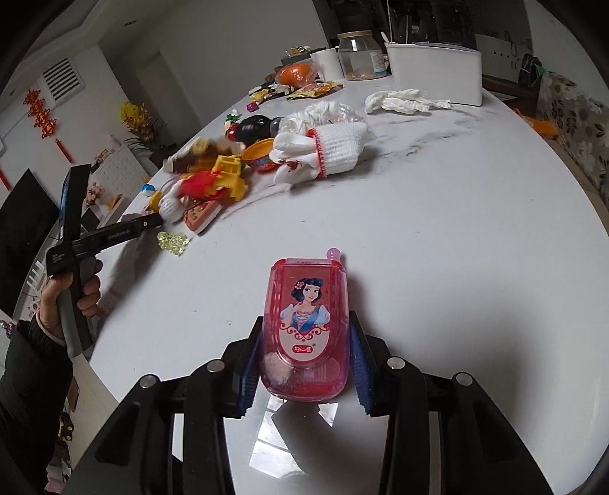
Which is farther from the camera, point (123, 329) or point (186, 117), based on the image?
point (186, 117)

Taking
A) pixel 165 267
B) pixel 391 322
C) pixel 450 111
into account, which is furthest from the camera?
pixel 450 111

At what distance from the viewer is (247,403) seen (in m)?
0.073

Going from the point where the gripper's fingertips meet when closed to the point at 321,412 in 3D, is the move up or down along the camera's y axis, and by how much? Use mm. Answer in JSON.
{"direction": "down", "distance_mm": 41}

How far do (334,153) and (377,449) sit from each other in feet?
0.698

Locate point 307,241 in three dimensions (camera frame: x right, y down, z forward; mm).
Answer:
(1, -17, 174)

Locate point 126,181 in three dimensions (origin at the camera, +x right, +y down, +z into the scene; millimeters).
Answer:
(-2045, -943, 1956)

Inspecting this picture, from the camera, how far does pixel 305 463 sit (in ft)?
0.289

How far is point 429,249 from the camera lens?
0.139m

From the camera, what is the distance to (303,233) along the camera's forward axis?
0.590 feet

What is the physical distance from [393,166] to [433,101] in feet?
0.650

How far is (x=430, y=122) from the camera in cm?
23.6

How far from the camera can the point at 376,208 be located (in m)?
0.173

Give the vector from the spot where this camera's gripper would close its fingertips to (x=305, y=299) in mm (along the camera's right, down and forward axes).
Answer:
(-2, -20, -25)

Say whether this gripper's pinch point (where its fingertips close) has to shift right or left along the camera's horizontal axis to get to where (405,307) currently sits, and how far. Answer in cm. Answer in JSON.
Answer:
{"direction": "right", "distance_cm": 5.6}

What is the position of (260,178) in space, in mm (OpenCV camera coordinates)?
(-52, -97, 252)

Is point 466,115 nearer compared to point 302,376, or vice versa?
point 302,376

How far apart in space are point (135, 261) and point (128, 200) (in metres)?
2.608

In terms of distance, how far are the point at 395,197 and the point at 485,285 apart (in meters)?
0.099

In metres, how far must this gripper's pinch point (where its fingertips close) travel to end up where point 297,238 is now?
0.075

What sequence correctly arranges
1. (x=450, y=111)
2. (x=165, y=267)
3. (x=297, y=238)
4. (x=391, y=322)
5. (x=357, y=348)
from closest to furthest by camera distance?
1. (x=357, y=348)
2. (x=391, y=322)
3. (x=297, y=238)
4. (x=165, y=267)
5. (x=450, y=111)

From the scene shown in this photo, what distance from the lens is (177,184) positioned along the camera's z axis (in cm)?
24.0

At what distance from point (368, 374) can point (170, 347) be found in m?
0.156

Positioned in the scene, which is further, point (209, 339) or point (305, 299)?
point (209, 339)

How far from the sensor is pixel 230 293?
168 mm

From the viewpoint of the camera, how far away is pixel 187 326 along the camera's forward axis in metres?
0.163

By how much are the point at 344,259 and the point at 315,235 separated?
0.108 ft
